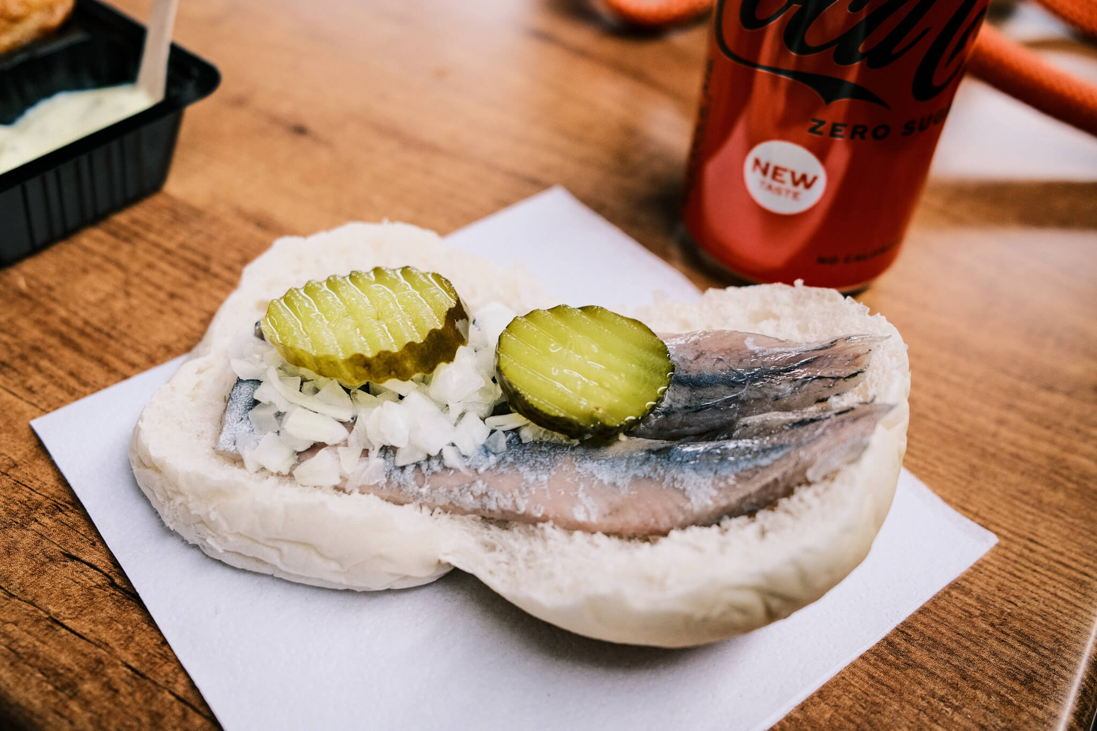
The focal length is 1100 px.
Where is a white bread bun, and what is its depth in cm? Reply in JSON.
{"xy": [513, 552], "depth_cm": 22.1}
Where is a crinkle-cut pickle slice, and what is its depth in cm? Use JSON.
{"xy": [370, 325], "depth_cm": 22.3}
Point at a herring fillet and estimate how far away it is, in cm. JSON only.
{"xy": [635, 474], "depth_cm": 21.8}
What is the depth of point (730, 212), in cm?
28.4
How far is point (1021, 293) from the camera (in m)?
0.316
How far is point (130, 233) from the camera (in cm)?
30.6
